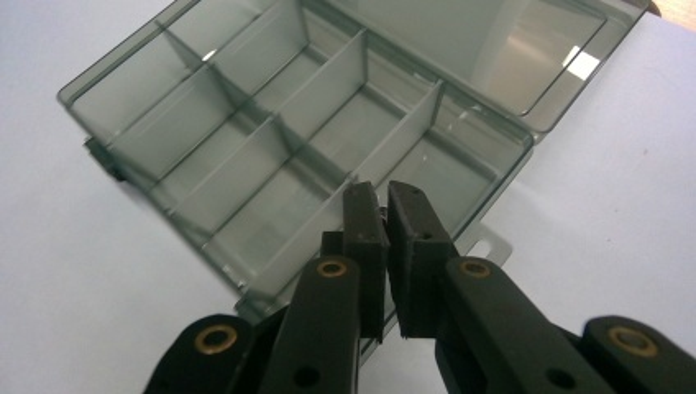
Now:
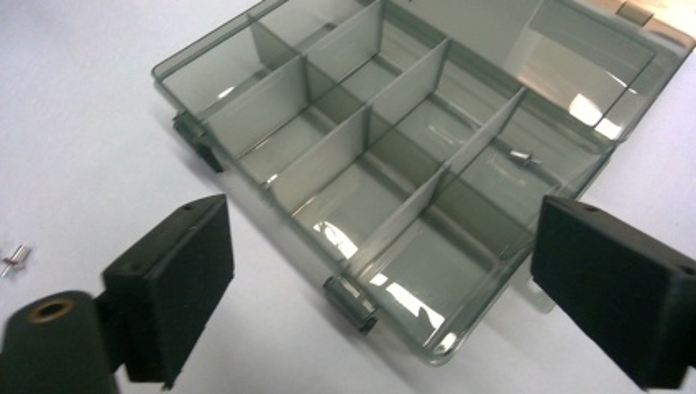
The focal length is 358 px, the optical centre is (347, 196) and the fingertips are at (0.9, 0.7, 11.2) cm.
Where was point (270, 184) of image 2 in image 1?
[175, 209]
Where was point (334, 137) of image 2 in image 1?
[242, 151]
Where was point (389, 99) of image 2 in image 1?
[300, 106]
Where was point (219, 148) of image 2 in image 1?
[135, 170]
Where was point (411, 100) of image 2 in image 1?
[335, 99]
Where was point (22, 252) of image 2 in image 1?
out of view
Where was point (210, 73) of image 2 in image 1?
[137, 82]
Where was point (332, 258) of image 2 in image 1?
[234, 285]
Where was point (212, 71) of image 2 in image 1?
[138, 81]
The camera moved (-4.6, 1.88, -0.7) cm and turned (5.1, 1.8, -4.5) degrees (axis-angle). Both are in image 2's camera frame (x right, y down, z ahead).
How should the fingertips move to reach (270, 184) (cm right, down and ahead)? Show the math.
Match in image 1: (175, 209)
Lens distortion: small
Corrected for the turn = (175, 209) rotated by (-5.1, -1.8, 4.5) degrees = (158, 227)
Shift in x = 158 - 270 = -112 px
Pixels from centre = 158 - 347 = -189 px
Depth = (focal length × move right - pixels from centre × move ahead) / shift = (358 × (-4.6) - (-189) × (-0.7)) / (-112) = (-1646.8 - 132.3) / (-112) = -1779.1 / (-112) = 15.9 cm
Right of the camera = (x - centre x) × depth / focal length = (270 - 347) × 15.9 / 358 = -3.4 cm
Down from the camera = (y - centre y) × depth / focal length = (184 - 196) × 15.9 / 358 = -0.5 cm
From the fingertips = (right, down, depth) - fingertips = (-3.4, -0.5, 15.9) - (0.9, 0.7, 11.2) = (-4.3, -1.2, 4.7) cm
Would the fingertips close on that exact spot? no
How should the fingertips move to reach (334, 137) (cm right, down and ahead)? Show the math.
Match in image 1: (242, 151)
Lens distortion: small
Corrected for the turn = (242, 151) rotated by (-5.1, -1.8, 4.5) degrees = (233, 174)
Shift in x = 233 - 334 = -101 px
Pixels from centre = 233 - 347 = -114 px
Depth = (focal length × move right - pixels from centre × move ahead) / shift = (358 × (-4.6) - (-114) × (-0.7)) / (-101) = (-1646.8 - 79.8) / (-101) = -1726.6 / (-101) = 17.1 cm
Right of the camera = (x - centre x) × depth / focal length = (334 - 347) × 17.1 / 358 = -0.6 cm
Down from the camera = (y - centre y) × depth / focal length = (137 - 196) × 17.1 / 358 = -2.8 cm
From the fingertips = (right, down, depth) - fingertips = (-0.6, -2.8, 17.1) - (0.9, 0.7, 11.2) = (-1.5, -3.5, 5.9) cm
Would the fingertips close on that exact spot? no
